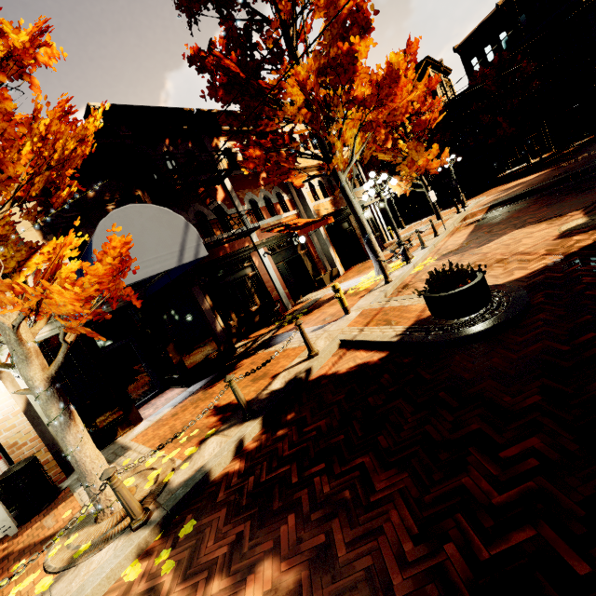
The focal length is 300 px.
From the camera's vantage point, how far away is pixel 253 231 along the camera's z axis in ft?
41.5

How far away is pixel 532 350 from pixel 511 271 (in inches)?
132

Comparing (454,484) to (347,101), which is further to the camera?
(347,101)

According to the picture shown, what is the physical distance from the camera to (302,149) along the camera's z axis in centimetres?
1677

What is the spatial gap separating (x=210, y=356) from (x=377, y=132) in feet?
29.6

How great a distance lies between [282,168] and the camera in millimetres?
11922

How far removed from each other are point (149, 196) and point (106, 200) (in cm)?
116

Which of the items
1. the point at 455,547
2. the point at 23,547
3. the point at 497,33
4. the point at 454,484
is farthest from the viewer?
the point at 497,33

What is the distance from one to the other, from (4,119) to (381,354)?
6.22 m

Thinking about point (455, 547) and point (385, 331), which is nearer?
point (455, 547)

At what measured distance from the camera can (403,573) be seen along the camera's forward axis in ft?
6.99

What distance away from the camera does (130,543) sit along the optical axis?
11.6ft

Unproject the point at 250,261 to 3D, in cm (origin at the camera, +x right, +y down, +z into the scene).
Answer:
(-211, -165, 1336)

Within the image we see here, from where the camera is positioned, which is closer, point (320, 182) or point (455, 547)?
point (455, 547)

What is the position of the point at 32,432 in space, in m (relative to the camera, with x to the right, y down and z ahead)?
(-5.60, 2.83, 6.28)

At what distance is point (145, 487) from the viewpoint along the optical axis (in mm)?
4594

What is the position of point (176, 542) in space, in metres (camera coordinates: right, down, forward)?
(-1.40, 2.82, 3.44)

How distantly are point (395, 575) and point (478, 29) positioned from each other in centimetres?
4313

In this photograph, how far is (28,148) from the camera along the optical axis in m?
4.02

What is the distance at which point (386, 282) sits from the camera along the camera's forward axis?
974 cm

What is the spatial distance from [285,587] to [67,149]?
646 cm

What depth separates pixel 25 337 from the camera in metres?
4.11

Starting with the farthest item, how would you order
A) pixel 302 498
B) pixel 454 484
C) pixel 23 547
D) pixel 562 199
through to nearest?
pixel 562 199 → pixel 23 547 → pixel 302 498 → pixel 454 484
